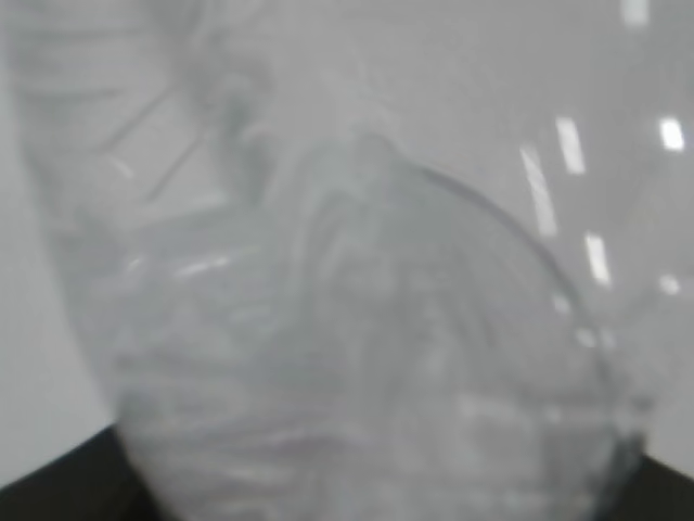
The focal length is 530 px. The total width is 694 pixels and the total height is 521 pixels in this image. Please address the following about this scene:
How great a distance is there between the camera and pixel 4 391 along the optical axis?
1.041 feet

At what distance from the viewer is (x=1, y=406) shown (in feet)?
1.022

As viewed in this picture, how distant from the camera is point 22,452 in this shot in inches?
12.23
